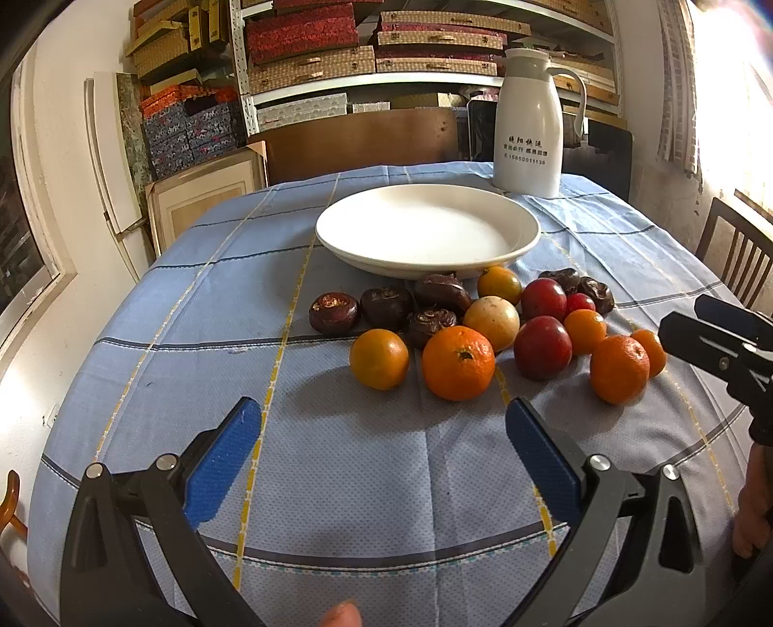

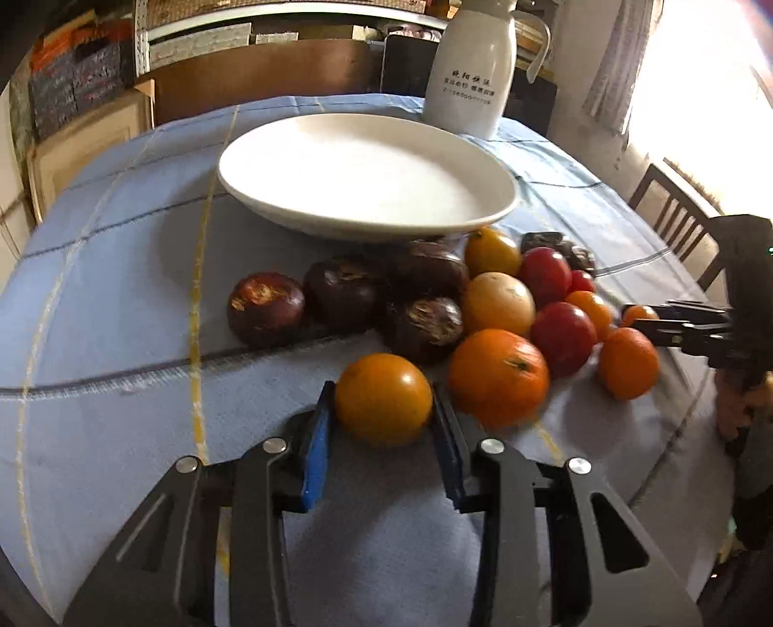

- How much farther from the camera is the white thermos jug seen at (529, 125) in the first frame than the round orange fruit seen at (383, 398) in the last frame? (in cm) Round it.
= 29
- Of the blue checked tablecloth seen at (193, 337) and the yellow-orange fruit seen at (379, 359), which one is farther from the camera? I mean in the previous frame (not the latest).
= blue checked tablecloth
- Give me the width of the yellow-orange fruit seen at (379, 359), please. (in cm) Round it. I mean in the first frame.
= 4
